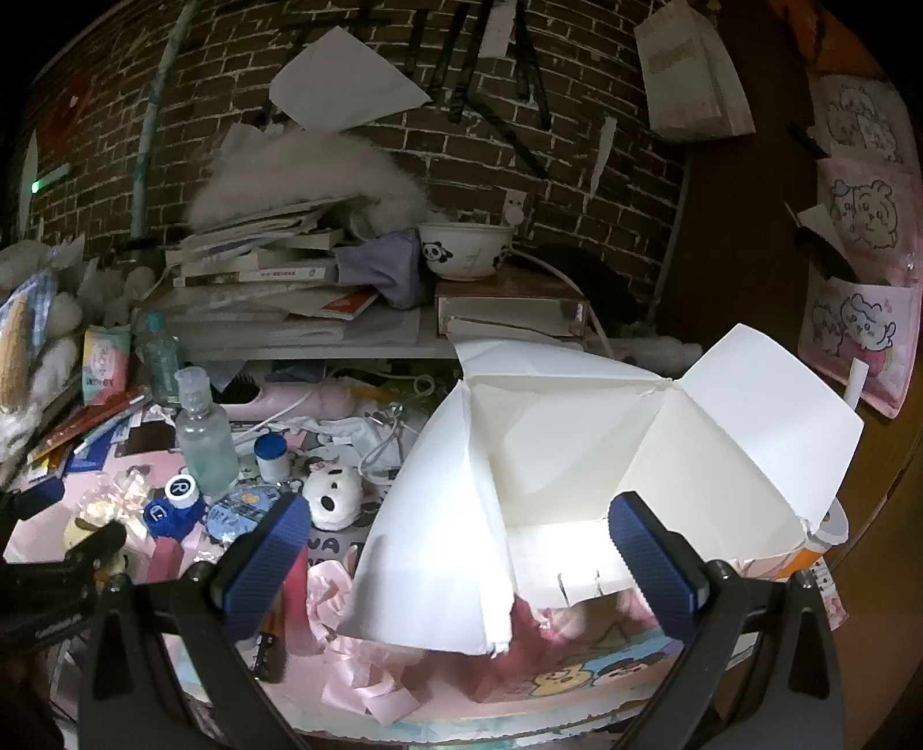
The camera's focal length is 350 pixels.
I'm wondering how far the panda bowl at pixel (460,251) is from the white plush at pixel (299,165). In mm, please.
285 mm
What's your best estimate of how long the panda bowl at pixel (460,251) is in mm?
97 mm
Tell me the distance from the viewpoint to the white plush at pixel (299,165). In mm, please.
385 mm
